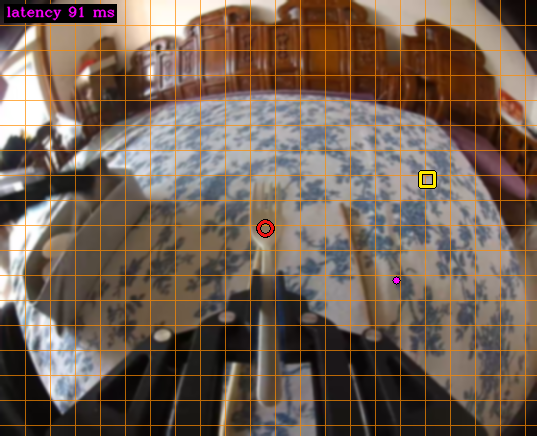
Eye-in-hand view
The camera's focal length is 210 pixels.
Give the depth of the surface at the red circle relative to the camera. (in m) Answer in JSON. {"result_m": 0.155}
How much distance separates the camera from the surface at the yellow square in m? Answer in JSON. {"result_m": 0.220}
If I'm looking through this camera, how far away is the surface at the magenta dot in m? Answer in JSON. {"result_m": 0.141}
